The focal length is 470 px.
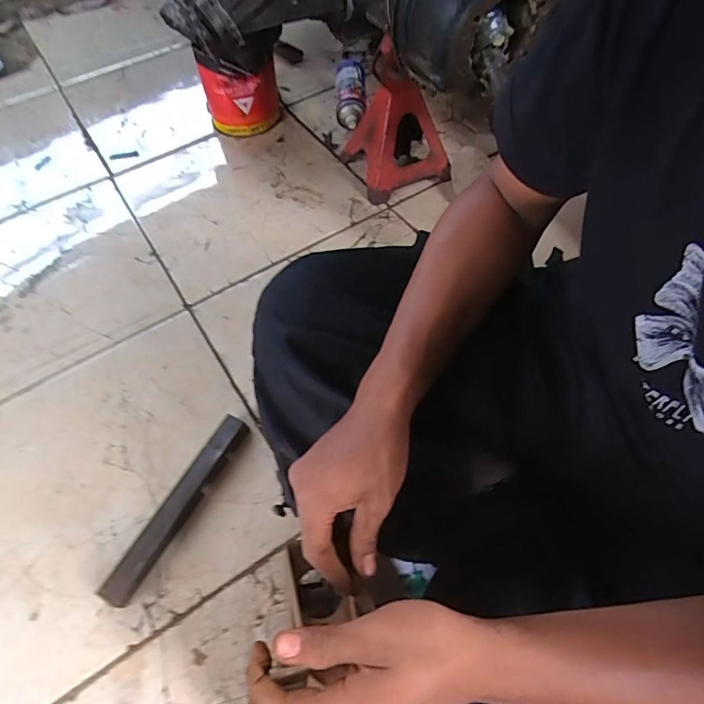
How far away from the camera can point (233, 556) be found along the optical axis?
553mm

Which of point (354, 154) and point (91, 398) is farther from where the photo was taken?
point (354, 154)

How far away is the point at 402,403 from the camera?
364 millimetres

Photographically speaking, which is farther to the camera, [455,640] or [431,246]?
[431,246]

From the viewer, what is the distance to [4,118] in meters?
1.07

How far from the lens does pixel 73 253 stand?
803 millimetres

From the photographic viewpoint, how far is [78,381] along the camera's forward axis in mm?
682

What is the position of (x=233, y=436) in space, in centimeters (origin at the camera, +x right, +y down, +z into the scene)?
(-15.5, 11.0, 61.0)

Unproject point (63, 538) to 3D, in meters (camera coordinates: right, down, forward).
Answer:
(-0.352, 0.227, 0.569)

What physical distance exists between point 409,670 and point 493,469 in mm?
244

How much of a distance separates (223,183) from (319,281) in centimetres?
56.2

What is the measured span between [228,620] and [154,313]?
45.9 cm

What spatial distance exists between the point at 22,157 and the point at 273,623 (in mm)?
978

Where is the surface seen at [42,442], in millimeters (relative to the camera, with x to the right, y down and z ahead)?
(-422, 123, 637)

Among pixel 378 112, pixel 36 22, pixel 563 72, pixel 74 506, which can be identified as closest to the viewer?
pixel 563 72

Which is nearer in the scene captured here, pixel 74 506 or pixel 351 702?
pixel 351 702

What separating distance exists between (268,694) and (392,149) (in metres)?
0.76

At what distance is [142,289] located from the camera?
77.4cm

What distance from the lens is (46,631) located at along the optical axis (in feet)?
1.68

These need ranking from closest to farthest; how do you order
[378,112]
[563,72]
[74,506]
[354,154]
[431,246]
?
[563,72] → [431,246] → [74,506] → [378,112] → [354,154]

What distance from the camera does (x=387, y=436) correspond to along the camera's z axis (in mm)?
356

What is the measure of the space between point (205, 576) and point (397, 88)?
72.1 cm

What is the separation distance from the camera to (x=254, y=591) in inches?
21.04
